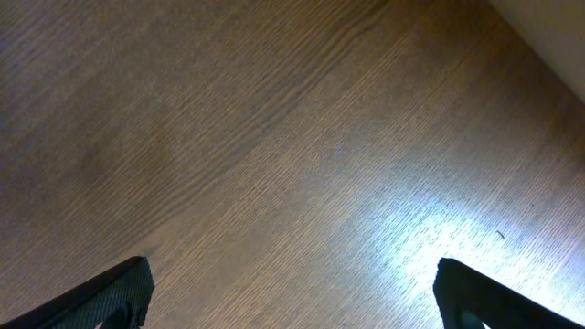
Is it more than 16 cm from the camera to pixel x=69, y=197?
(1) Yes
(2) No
(1) Yes
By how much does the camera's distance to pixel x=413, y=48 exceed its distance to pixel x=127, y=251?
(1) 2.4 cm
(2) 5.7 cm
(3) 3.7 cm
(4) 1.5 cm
(3) 3.7 cm
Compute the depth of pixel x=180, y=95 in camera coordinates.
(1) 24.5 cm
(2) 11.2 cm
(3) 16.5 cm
(1) 24.5 cm
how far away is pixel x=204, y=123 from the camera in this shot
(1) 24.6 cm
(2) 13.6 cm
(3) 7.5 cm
(1) 24.6 cm
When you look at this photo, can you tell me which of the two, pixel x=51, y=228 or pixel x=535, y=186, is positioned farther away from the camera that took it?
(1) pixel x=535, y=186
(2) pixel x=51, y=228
(1) pixel x=535, y=186
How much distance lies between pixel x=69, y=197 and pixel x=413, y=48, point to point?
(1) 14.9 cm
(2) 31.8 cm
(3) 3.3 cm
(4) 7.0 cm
(2) 31.8 cm
